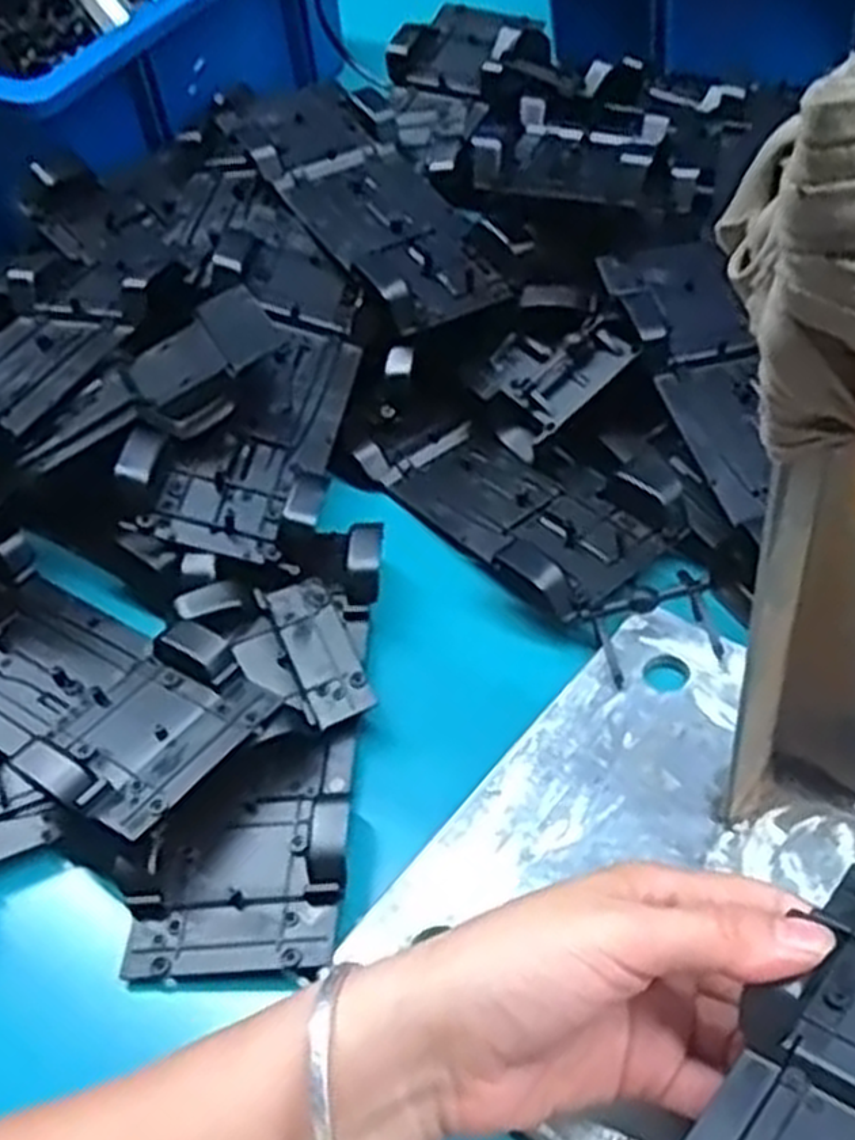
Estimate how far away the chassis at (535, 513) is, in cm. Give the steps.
Endpoints: (349, 453), (679, 492)
True size ≈ 14.6 cm
Size in pixels = √((679 − 349)² + (492 − 453)²) = 332 px
Focal length ≈ 1090 px
Depth = focal length × true size ÷ size in pixels = 1090 × 14.6 ÷ 332 = 47.9 cm
